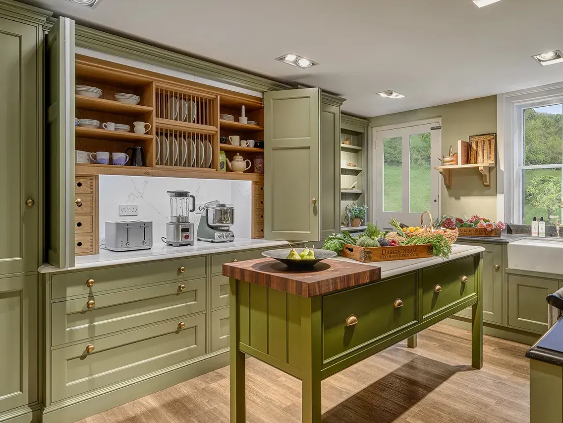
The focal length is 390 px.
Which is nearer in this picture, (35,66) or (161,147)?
(35,66)

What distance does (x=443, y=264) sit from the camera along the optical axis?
2488 millimetres

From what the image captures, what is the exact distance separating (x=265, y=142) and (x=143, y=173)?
47.9 inches

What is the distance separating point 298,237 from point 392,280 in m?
1.69

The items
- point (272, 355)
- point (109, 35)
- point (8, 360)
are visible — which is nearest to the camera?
point (272, 355)

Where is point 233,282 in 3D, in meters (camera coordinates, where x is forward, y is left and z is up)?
(2.07, 0.25, -0.38)

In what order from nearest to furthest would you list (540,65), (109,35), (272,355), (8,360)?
(272,355) < (8,360) < (109,35) < (540,65)

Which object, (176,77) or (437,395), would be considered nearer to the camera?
(437,395)

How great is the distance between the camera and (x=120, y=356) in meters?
2.59

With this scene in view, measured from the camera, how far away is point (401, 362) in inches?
121

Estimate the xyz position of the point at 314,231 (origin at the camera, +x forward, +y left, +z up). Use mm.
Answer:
(3647, -314, -191)

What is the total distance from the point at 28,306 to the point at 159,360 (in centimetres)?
91

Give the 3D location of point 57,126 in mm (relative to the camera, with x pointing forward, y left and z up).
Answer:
(2235, 1247, 469)

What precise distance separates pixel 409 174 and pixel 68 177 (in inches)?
162

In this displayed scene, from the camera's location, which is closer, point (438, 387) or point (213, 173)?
point (438, 387)

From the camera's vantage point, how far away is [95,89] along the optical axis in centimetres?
281

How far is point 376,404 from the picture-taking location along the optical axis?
2.44 meters

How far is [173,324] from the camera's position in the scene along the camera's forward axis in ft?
9.31

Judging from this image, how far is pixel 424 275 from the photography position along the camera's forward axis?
2290 mm

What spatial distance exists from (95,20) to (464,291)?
3127 mm

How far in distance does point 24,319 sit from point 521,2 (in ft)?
11.4

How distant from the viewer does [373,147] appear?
218 inches

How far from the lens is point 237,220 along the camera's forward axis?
3.98m
